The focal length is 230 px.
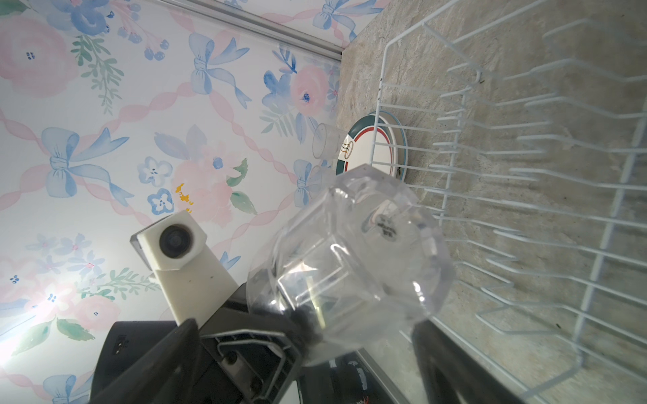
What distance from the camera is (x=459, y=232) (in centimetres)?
31.4

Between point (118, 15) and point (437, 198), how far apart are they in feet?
2.566

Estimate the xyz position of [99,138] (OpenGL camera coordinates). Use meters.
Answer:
(-0.477, 0.138, -0.526)

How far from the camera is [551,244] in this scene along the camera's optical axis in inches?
8.82

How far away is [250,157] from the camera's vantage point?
659mm

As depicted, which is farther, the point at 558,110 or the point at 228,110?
the point at 228,110

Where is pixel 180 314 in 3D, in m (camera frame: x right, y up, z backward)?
(-0.084, -0.071, -0.153)

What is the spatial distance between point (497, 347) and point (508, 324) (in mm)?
31

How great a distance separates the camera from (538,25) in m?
0.250

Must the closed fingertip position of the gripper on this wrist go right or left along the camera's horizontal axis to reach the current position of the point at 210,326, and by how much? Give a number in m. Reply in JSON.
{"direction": "left", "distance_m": 0.058}

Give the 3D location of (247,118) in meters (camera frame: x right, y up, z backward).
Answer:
(-0.168, 0.226, -0.650)

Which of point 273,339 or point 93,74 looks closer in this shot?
point 273,339

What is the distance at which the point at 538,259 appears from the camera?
23.6cm

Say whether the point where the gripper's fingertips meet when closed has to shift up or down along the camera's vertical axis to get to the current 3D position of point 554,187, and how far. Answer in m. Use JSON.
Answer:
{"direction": "up", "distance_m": 0.064}

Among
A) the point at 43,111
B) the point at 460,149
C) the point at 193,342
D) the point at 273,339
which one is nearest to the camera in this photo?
the point at 193,342

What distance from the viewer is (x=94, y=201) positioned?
527 mm

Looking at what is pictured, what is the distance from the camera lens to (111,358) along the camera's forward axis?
0.178 meters

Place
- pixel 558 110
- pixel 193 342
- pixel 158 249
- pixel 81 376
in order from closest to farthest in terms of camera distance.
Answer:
pixel 193 342, pixel 158 249, pixel 558 110, pixel 81 376

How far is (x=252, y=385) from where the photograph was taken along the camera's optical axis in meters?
0.138

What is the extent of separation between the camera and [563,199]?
0.726 feet

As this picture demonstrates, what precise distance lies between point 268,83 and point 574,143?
641mm

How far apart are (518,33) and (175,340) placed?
1.379 ft

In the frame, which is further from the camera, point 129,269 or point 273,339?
point 129,269

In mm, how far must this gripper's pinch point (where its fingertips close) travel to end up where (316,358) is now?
36

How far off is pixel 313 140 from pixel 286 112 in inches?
4.56

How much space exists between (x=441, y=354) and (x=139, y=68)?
744mm

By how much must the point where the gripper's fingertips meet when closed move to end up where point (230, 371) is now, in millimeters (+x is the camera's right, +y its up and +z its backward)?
(-45, -47, -45)
